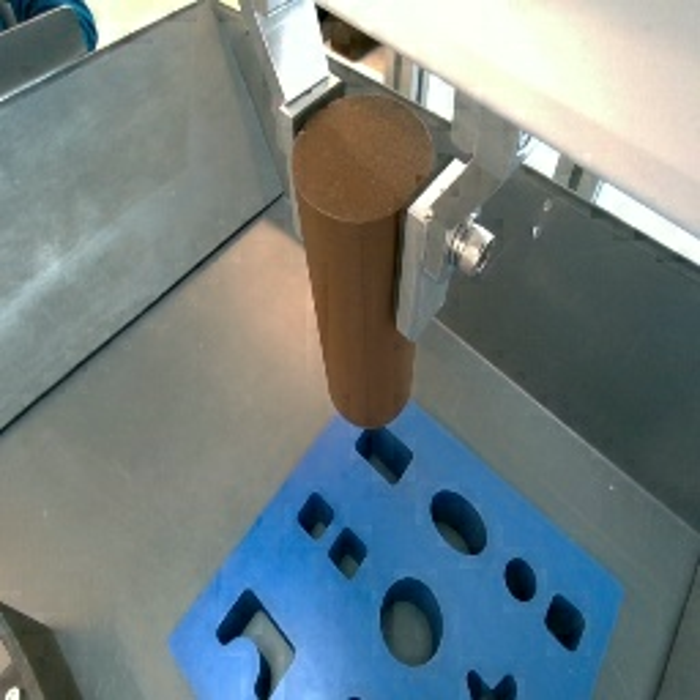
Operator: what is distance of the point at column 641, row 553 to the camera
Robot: Maybe 0.355 m.
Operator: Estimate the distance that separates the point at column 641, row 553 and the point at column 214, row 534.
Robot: Close to 0.365 m.
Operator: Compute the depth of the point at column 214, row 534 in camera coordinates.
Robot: Around 0.376 m.
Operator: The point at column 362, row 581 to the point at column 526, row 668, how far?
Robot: The distance is about 0.114 m.
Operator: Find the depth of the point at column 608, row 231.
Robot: I'd estimate 0.307 m.
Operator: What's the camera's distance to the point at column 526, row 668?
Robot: 0.276 m.
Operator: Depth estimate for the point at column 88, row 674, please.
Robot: 0.327 m or so.
